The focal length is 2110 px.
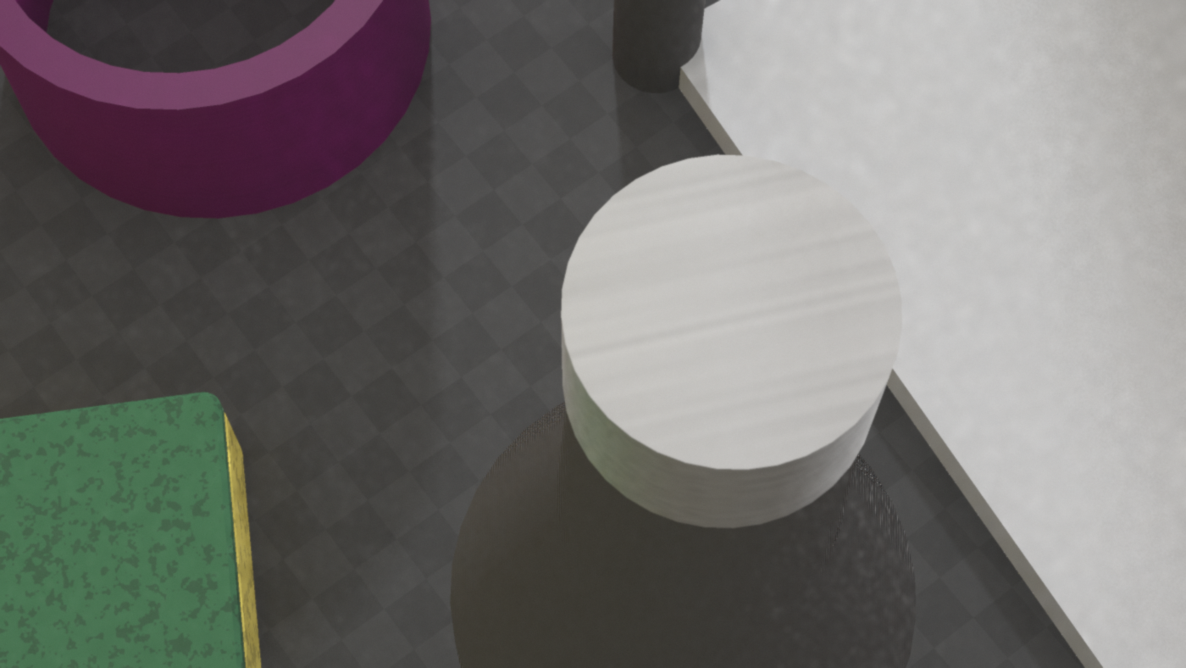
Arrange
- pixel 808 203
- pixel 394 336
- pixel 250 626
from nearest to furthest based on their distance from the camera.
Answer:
pixel 808 203 < pixel 250 626 < pixel 394 336

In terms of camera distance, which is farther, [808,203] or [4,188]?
[4,188]

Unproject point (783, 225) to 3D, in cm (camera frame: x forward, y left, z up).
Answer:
(18.8, -1.7, 1.0)

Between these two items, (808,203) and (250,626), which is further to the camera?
(250,626)

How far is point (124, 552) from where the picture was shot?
0.384m

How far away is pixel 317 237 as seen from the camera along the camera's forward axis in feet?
1.449

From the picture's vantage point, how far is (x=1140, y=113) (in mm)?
444

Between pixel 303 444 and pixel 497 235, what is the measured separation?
2.37 inches

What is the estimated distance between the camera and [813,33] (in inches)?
17.74

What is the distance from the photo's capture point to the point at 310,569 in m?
0.415

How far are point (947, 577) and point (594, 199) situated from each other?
0.353 ft

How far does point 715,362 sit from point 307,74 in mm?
235

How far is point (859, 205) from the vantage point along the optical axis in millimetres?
435

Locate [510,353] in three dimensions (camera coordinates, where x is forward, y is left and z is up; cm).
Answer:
(43.2, 1.7, -0.4)

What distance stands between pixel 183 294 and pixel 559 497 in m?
0.225

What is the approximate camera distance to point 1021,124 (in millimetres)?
443

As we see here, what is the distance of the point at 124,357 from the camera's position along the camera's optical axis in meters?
0.431

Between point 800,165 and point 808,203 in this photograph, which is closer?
point 808,203

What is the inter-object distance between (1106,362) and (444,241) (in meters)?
0.138

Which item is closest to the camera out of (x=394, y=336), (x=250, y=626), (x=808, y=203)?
(x=808, y=203)

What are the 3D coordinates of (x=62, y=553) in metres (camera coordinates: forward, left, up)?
(0.384, 0.097, -0.040)

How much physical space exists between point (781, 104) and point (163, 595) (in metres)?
0.164

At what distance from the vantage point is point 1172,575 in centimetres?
40.6
